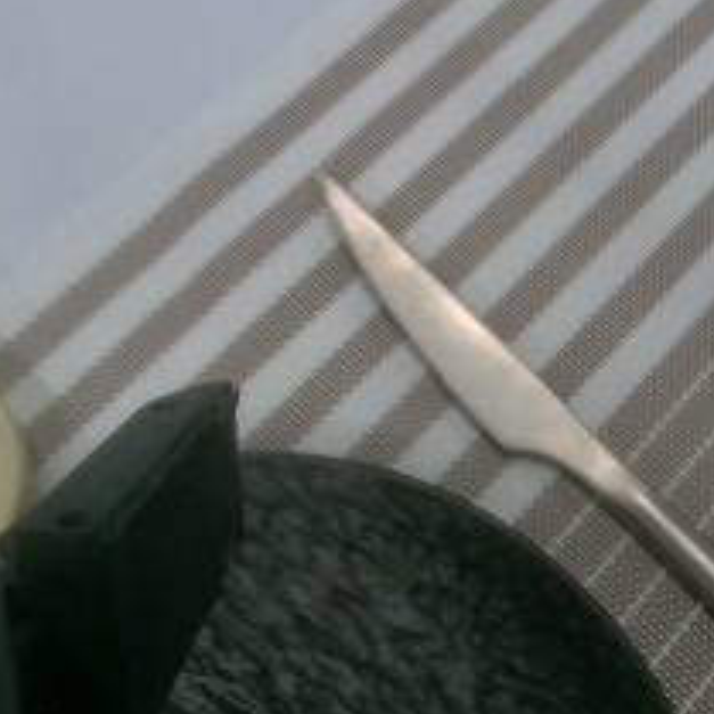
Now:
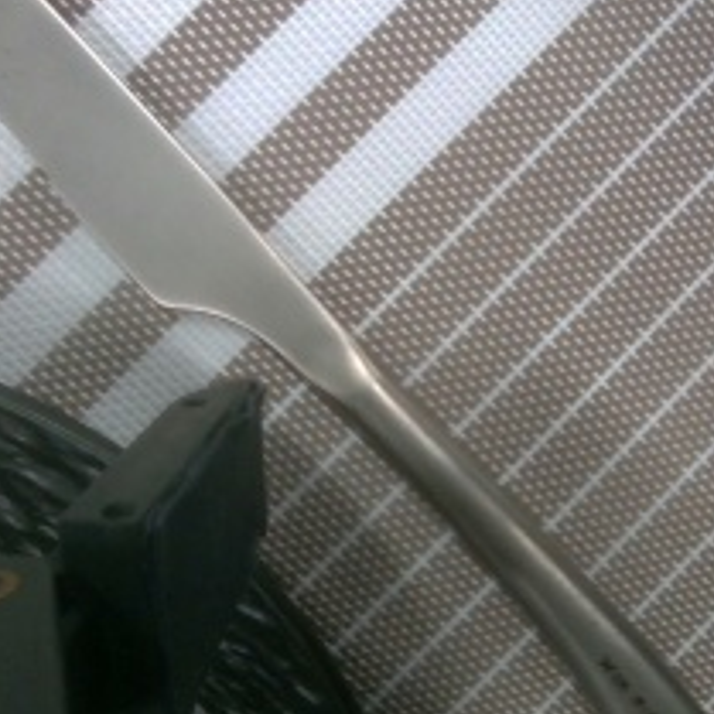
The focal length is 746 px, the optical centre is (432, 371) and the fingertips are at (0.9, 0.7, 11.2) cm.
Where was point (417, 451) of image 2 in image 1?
[671, 541]
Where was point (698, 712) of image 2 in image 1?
out of view
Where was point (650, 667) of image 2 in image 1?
out of view
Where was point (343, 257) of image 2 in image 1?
[611, 420]
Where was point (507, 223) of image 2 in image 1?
[712, 395]
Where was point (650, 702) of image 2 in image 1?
out of view
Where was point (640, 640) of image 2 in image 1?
out of view
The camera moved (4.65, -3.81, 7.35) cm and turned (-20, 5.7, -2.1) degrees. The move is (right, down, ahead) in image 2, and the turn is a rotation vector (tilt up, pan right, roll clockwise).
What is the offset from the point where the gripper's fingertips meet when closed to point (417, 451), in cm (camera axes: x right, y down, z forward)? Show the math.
Match in image 1: (671, 541)
Lens distortion: small
With the camera's turn undone = (671, 541) rotated by (20, -5.7, 2.1) degrees = (586, 283)
Shift in x = 586 - 417 = 169 px
Pixels from centre = 586 - 432 = 154 px
Depth = (focal length × move right - pixels from centre × move ahead) / shift = (746 × 4.65 - 154 × 7.35) / 169 = (3468.9 - 1131.9) / 169 = 2337 / 169 = 13.8 cm
Right of the camera = (x - centre x) × depth / focal length = (417 - 432) × 13.8 / 746 = -0.3 cm
Down from the camera = (y - centre y) × depth / focal length = (451 - 371) × 13.8 / 746 = 1.5 cm
Offset = (right, down, depth) - fingertips = (-0.3, 1.5, 13.8) - (0.9, 0.7, 11.2) = (-1.2, 0.8, 2.6) cm
Between the fingers? no
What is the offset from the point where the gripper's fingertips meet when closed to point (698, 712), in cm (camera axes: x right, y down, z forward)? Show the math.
Match in image 1: out of view, so can't triangulate
Depth by eye ≈ 14.1 cm
Right of the camera = (x - centre x) × depth / focal length = (698 - 432) × 14.1 / 746 = 5.0 cm
Down from the camera = (y - centre y) × depth / focal length = (712 - 371) × 14.1 / 746 = 6.4 cm
Offset = (right, down, depth) - fingertips = (5.0, 6.4, 14.1) - (0.9, 0.7, 11.2) = (4.1, 5.7, 2.9) cm
Between the fingers? no
